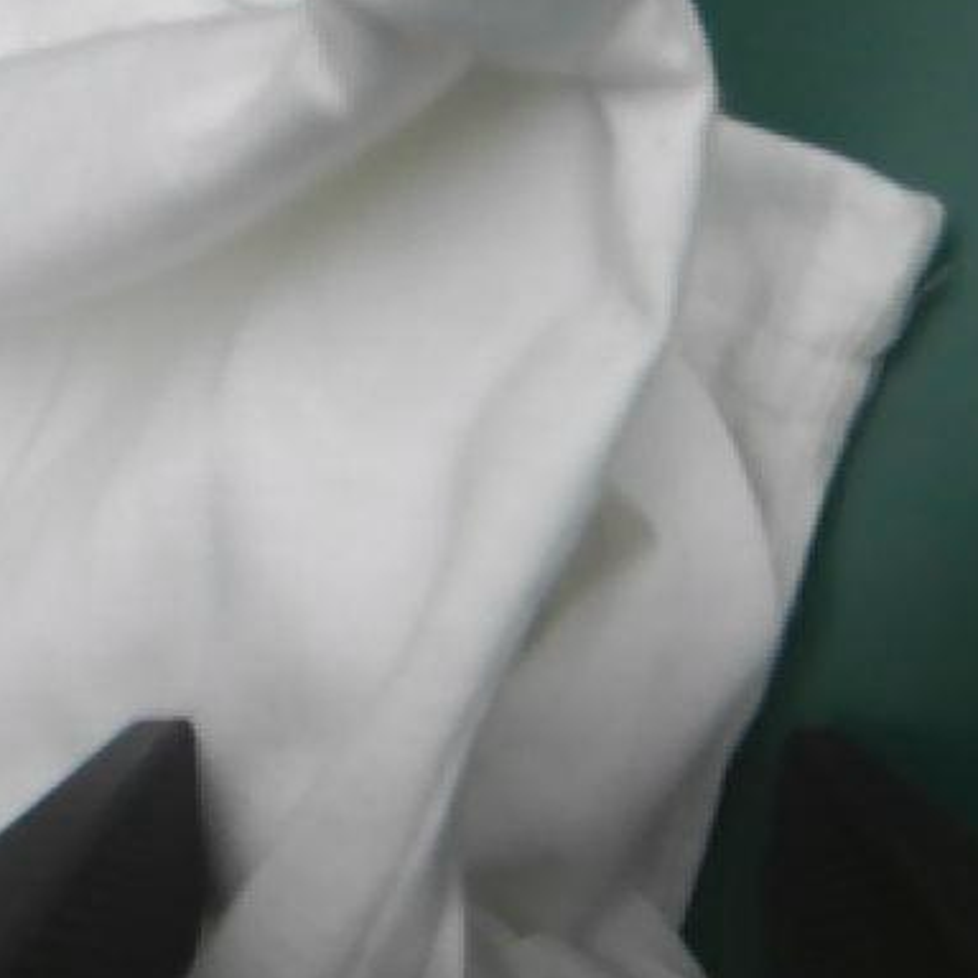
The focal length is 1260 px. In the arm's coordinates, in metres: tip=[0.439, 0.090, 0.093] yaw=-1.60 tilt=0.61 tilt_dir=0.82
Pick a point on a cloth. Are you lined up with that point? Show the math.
Cloth: pixel (340, 373)
Spot straight below the gripper: (493, 810)
Error right in the picture ≈ -0.023 m
Error up in the picture ≈ 0.045 m
Picture right, in the arm's axes = (cos(yaw), sin(yaw)) = (cos(-1.60), sin(-1.60)) = (-0.029, -1.000)
Picture up, in the arm's axes = (-sin(yaw), cos(yaw)) = (1.000, -0.029)
Move = error right × picture right + error up × picture up = -0.023 × (-0.029, -1.000) + 0.045 × (1.000, -0.029) = (0.046, 0.022) m
Target = tip + move = (0.439, 0.090) + (0.046, 0.022) = (0.485, 0.112) m
Length of the move = √(0.046² + 0.022²) = 0.051 m
Lined up (within 0.02 m)? 0.051 ≥ 0.02, so no
